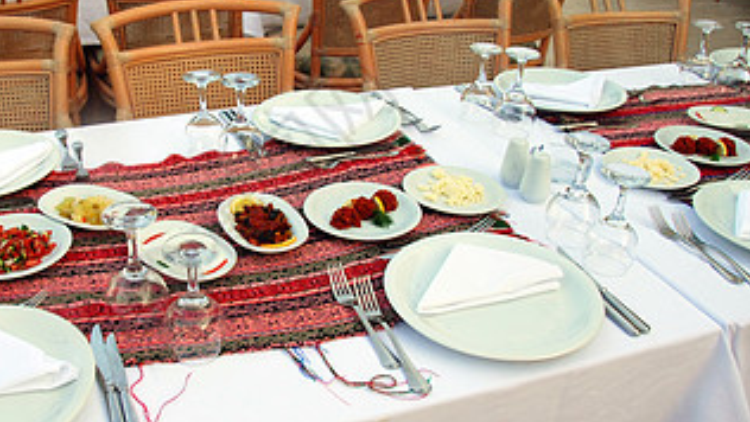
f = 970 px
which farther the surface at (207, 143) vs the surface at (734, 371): surface at (207, 143)
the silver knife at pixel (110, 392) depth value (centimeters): 106
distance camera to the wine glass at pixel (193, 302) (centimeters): 115
